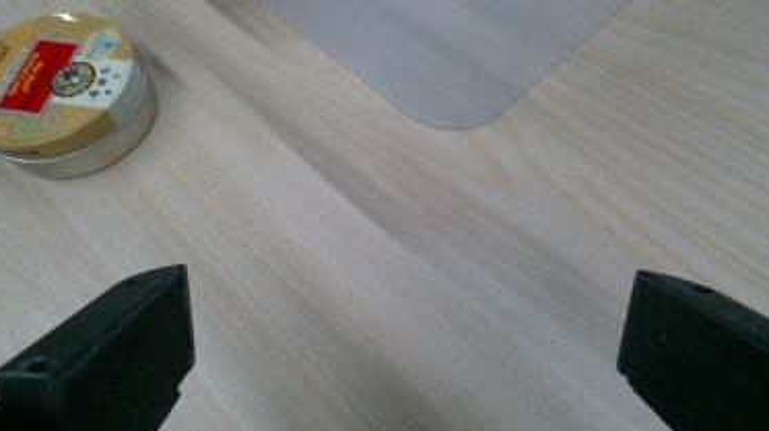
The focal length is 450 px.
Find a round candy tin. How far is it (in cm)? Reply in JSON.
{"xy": [56, 97], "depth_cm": 17.2}
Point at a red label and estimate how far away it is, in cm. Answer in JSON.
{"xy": [27, 93], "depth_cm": 17.4}
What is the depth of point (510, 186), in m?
0.177
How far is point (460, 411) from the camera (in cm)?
14.4
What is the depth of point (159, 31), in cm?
21.8
